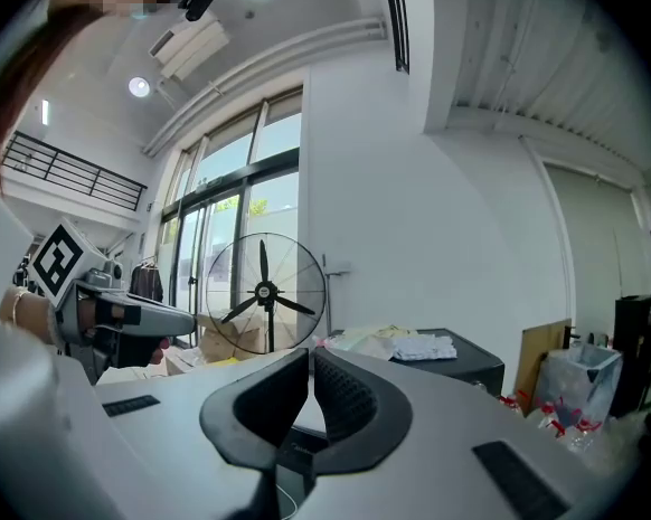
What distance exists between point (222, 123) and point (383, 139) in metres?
3.413

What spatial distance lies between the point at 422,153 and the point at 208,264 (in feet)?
8.798

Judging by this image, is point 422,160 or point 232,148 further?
point 232,148

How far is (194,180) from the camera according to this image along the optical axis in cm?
257.8

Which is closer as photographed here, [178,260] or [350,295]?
[350,295]

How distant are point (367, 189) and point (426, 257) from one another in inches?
25.80

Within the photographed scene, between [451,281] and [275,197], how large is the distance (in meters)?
1.880

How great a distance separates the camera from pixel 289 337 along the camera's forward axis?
0.968 meters

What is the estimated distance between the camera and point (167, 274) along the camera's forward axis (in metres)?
2.318

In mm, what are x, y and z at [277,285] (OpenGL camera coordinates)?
(-361, -196, -1245)

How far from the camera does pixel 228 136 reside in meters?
2.482

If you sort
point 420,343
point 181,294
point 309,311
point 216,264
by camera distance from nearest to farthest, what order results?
point 420,343, point 309,311, point 216,264, point 181,294

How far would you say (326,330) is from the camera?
1116mm

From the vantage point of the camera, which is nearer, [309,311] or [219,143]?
[309,311]

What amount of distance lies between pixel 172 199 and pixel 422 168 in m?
4.358

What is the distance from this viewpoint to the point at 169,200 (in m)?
2.742

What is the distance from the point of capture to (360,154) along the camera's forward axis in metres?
1.292

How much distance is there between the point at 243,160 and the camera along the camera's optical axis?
216.6 centimetres

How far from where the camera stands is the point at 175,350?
1.042m

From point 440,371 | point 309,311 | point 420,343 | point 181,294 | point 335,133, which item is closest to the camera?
point 440,371

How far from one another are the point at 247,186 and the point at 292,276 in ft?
4.926

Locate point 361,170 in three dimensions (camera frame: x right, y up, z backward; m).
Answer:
(0.297, 0.719, -1.269)

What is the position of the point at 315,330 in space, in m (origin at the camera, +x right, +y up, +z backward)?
(-0.064, -0.497, -1.135)
